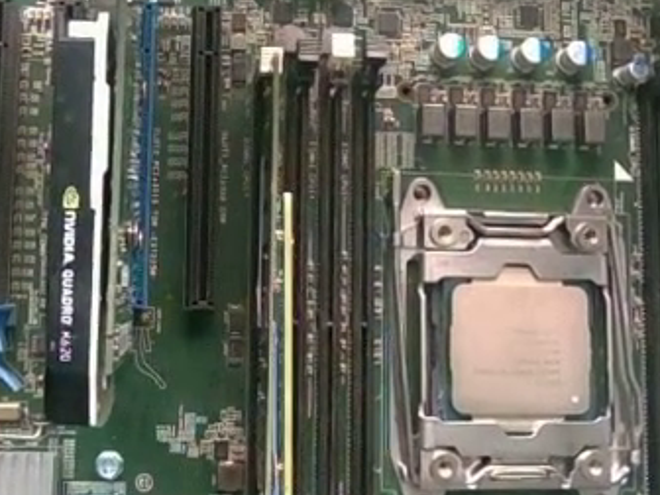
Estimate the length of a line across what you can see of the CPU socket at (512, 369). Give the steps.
Real size ≈ 8.4 cm
Edge pixels: (512, 213), (512, 490)
Size in the image = 490 − 213 = 277 px
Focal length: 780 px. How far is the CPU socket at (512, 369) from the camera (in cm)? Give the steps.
Depth = focal length × real size ÷ size in the image = 780 × 8.4 ÷ 277 = 23.7 cm
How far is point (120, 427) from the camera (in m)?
0.229
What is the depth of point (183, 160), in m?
0.236
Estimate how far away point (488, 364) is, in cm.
23.1
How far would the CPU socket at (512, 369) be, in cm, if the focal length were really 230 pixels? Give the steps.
Depth = focal length × real size ÷ size in the image = 230 × 8.4 ÷ 277 = 7.0 cm
